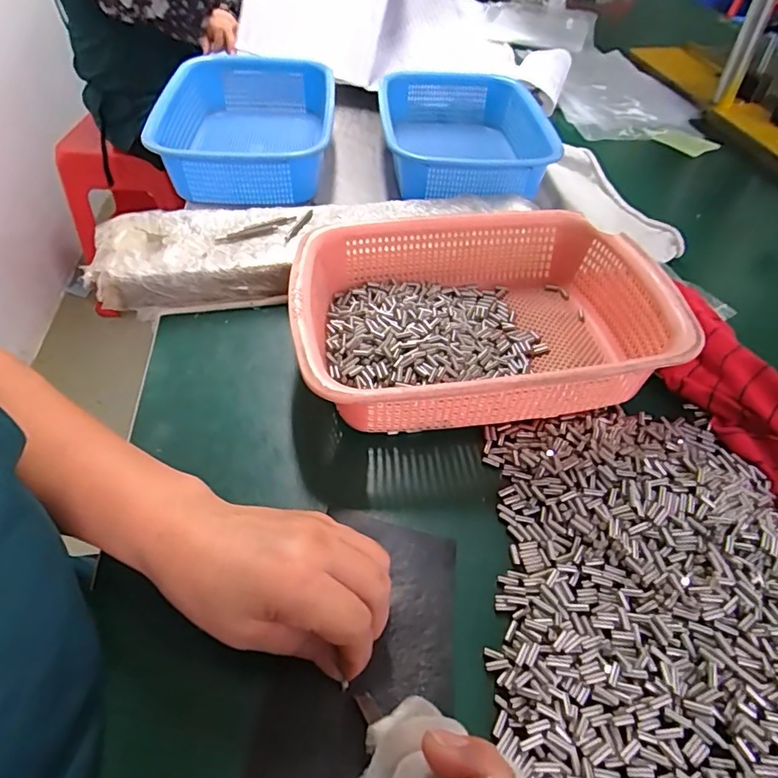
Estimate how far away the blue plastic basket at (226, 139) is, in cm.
66.7
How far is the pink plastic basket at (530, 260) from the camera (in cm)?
43.5
